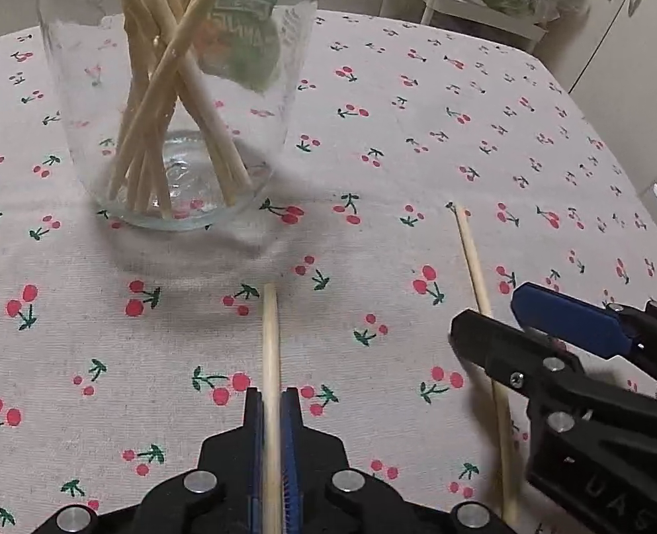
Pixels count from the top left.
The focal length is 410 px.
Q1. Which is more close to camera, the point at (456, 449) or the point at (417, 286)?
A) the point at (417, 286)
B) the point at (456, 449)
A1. B

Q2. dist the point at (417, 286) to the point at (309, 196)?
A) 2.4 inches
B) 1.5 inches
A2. A

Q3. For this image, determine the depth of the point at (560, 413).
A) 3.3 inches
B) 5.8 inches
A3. A

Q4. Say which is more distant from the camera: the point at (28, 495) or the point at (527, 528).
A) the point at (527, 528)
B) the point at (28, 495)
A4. A

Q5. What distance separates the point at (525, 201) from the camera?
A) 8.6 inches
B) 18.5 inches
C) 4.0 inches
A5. A

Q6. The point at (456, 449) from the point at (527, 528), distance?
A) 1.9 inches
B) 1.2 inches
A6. A

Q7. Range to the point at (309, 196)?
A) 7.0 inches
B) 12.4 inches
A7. A

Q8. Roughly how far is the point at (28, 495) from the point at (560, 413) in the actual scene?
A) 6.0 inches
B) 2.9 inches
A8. A

